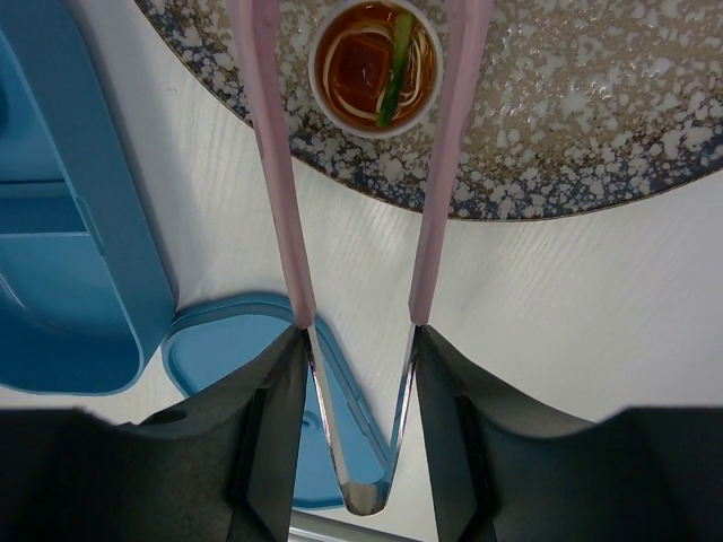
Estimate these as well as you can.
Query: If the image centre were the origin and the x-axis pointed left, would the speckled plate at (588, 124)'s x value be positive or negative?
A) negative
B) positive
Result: A
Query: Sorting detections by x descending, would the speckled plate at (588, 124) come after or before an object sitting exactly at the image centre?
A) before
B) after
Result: A
